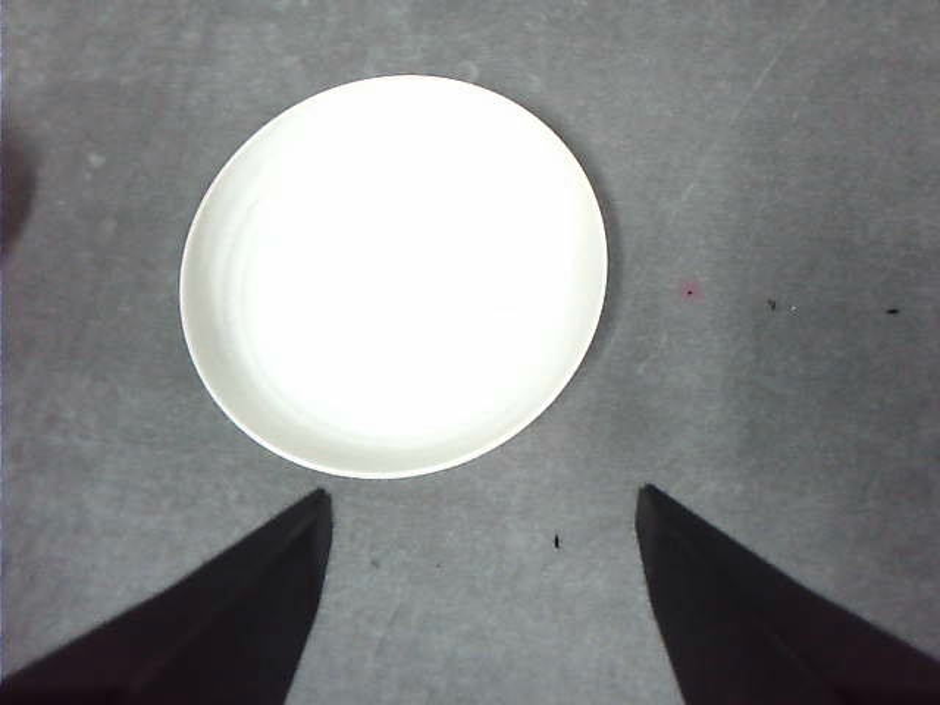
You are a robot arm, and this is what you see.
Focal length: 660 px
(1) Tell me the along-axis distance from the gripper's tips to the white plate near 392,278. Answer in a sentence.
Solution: Moving straight along its axis, the tool tip reaches the level of the white plate near 392,278 after 8.6 inches.
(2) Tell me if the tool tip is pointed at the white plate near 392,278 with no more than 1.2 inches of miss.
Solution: no
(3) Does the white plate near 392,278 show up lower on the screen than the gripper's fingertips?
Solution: No.
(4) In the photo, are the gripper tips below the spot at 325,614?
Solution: No.
